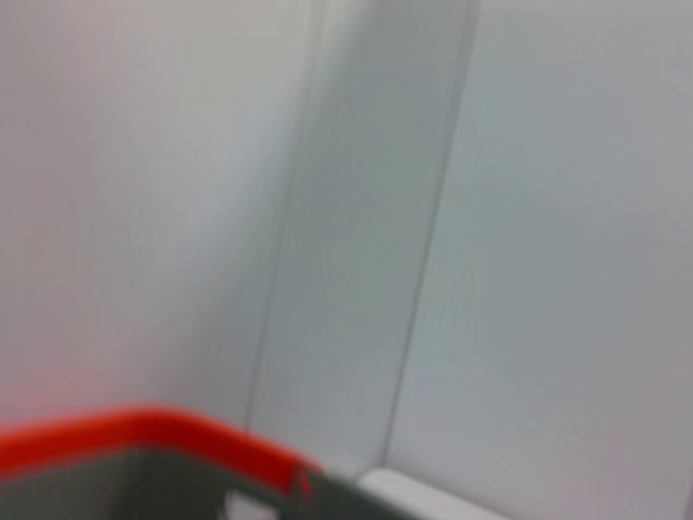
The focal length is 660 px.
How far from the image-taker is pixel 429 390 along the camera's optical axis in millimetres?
915

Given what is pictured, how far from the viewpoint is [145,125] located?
0.435m

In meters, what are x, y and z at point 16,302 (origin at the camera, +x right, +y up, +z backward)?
(-0.185, -0.022, -0.381)

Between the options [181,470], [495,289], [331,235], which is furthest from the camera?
[495,289]

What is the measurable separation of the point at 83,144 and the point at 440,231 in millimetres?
583

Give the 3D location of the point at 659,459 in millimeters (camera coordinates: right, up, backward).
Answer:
(374, -229, -778)

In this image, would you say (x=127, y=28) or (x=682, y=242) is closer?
(x=127, y=28)

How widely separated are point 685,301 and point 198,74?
0.606 m

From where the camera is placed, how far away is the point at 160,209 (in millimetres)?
459

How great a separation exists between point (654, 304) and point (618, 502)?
0.241 m

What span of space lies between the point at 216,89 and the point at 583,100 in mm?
520

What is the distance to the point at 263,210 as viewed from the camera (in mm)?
555

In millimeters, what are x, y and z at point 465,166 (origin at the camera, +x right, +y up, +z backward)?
(168, 132, -886)

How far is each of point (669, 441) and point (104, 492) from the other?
2.101ft

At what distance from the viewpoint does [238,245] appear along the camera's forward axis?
538 millimetres

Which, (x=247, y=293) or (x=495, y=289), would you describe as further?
(x=495, y=289)

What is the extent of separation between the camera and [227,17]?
48.0cm

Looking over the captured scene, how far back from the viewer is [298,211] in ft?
1.964

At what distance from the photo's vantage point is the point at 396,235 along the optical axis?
0.782 m

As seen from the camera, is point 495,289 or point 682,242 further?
point 495,289

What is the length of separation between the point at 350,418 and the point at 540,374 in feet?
0.840

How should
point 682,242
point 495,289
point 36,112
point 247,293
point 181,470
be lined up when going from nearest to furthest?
1. point 36,112
2. point 181,470
3. point 247,293
4. point 682,242
5. point 495,289

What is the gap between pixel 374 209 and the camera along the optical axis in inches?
28.54
